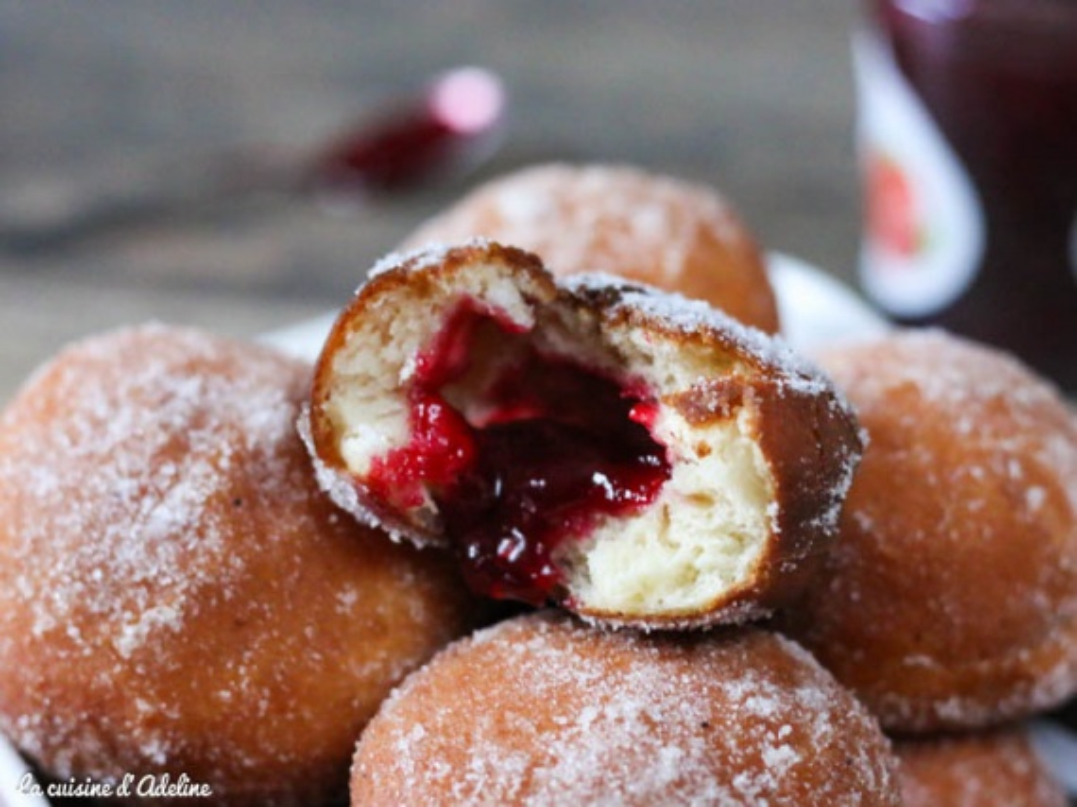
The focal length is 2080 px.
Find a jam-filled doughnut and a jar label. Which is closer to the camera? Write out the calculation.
Jam-filled doughnut: at (581, 439), depth ~ 28.7 cm
Jar label: at (911, 193), depth ~ 46.0 cm
Compare the depths: 28.7 < 46.0
Closer: jam-filled doughnut
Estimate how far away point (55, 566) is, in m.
0.285
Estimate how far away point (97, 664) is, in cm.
28.1
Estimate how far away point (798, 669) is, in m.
0.276
